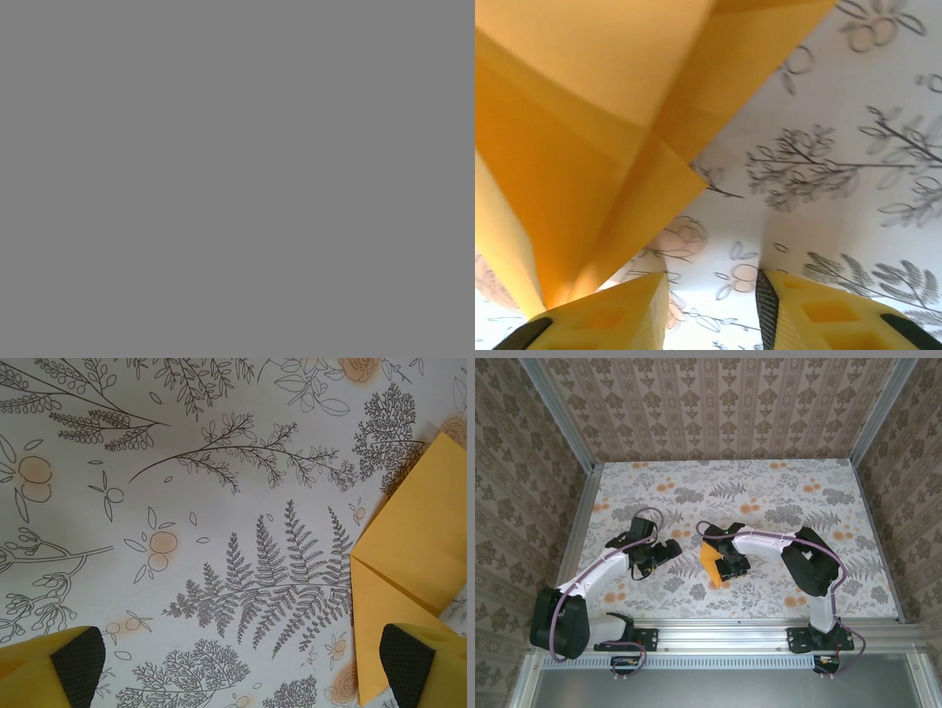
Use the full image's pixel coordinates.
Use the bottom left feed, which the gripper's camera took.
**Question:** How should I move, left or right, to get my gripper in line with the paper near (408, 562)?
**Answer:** right

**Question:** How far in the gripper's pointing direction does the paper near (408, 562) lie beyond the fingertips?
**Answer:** 11.6 cm

